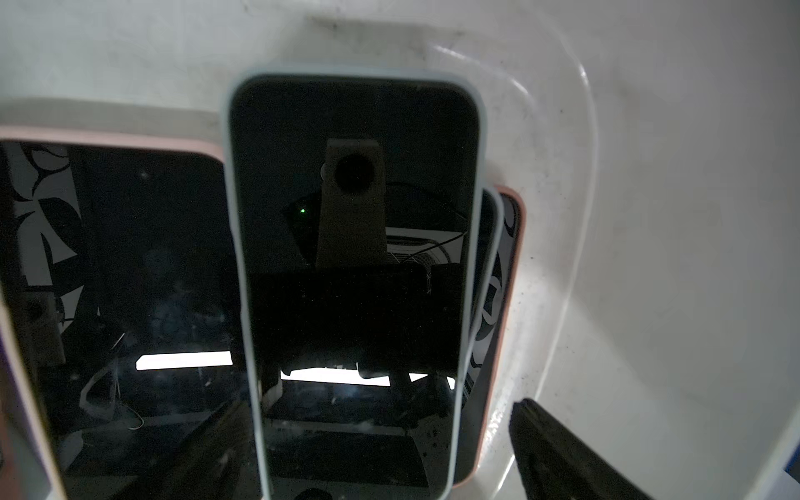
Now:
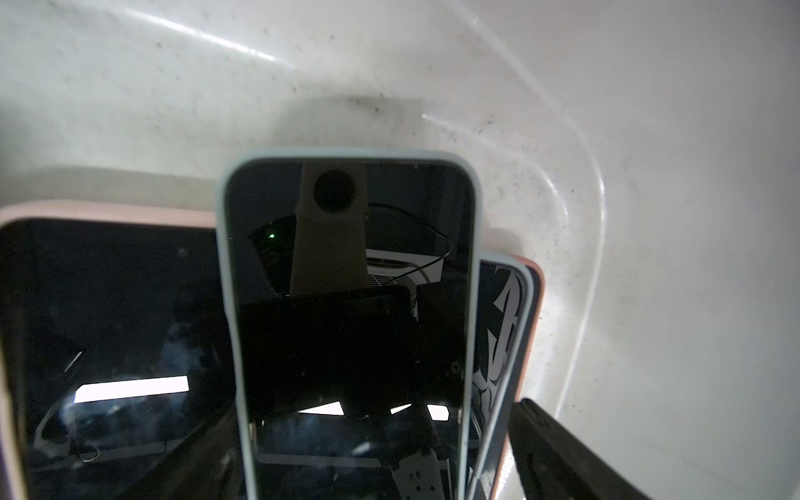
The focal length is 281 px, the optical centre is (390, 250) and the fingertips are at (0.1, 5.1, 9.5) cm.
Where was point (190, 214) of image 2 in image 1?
[194, 143]
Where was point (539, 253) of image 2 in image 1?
[527, 185]
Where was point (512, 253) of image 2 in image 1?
[497, 185]
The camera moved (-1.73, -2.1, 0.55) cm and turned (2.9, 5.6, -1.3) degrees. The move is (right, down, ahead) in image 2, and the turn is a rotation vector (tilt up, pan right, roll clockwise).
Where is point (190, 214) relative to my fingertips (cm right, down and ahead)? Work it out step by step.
Match in image 1: (194, 143)
Lens distortion: small
Without the rotation = (194, 143) rotated by (-2.9, -5.6, 1.3) degrees = (157, 147)
Disparity in y = 147 - 214 = -67 px
Pixels from centre = 147 - 250 = -103 px
Depth = (focal length * move down - pixels from centre * move ahead) / disparity = (281 * (-2.1) - (-103) * 0.55) / (-67) = (-590.1 - (-56.65)) / (-67) = -533.45 / (-67) = 8.0 cm
Right of the camera = (x - centre x) * depth / focal length = (190 - 390) * 8.0 / 281 = -5.7 cm
Down from the camera = (y - centre y) * depth / focal length = (214 - 250) * 8.0 / 281 = -1.0 cm
From the fingertips = (right, down, depth) - fingertips = (-5.7, -1.0, 8.0) - (0.1, 5.1, 9.5) = (-5.8, -6.1, -1.5) cm
Between the fingers? no
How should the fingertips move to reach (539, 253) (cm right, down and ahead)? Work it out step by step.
Match in image 1: (527, 185)
Lens distortion: small, but non-square pixels can throw off triangulation
Estimated depth: about 12.5 cm
Right of the camera = (x - centre x) * depth / focal length = (539 - 390) * 12.5 / 281 = 6.6 cm
Down from the camera = (y - centre y) * depth / focal length = (253 - 250) * 12.5 / 281 = 0.1 cm
From the fingertips = (right, down, depth) - fingertips = (6.6, 0.1, 12.5) - (0.1, 5.1, 9.5) = (6.5, -5.0, 3.0) cm
Between the fingers? no
